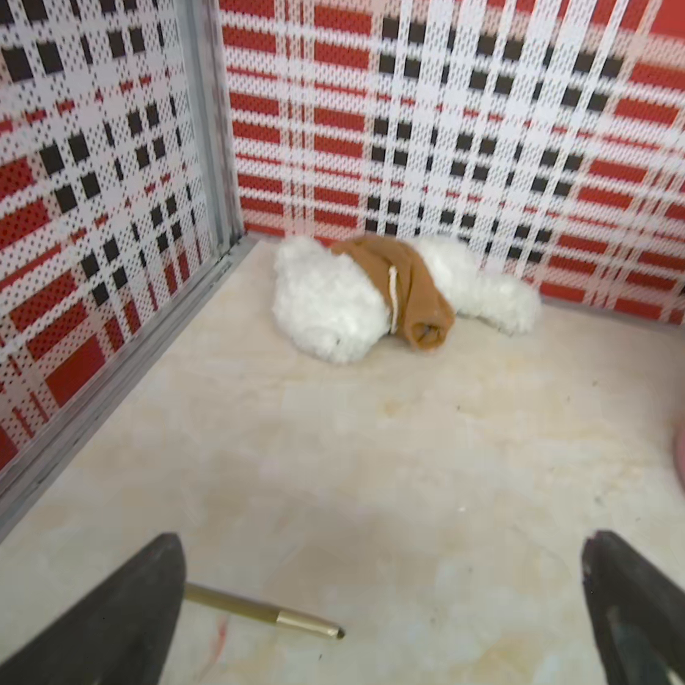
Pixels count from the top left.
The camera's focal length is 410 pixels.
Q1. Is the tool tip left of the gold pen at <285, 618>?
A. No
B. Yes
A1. A

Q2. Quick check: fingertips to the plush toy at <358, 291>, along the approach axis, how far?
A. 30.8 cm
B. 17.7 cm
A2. A

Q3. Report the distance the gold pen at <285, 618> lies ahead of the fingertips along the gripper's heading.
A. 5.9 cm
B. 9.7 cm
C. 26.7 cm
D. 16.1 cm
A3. B

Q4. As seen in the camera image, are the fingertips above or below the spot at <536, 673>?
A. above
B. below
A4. A

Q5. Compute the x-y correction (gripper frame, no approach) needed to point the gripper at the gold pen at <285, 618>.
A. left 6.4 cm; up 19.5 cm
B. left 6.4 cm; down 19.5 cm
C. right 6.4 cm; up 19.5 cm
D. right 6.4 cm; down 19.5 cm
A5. B

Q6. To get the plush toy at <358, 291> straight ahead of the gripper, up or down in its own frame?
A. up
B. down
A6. B

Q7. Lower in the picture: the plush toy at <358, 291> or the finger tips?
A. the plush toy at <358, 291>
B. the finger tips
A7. B

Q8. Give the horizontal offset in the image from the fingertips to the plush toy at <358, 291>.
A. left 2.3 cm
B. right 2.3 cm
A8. A

